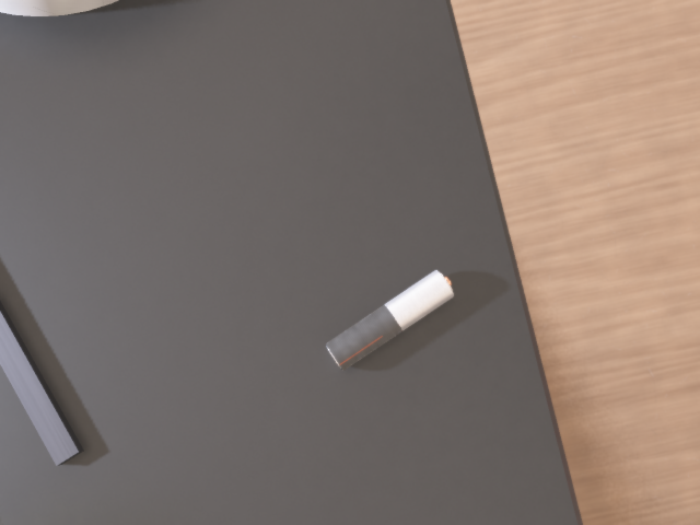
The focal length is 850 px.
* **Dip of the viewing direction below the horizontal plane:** 81°
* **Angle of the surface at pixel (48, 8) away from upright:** 9°
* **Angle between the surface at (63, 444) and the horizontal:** 0°
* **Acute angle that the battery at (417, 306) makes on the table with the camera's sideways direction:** 34°
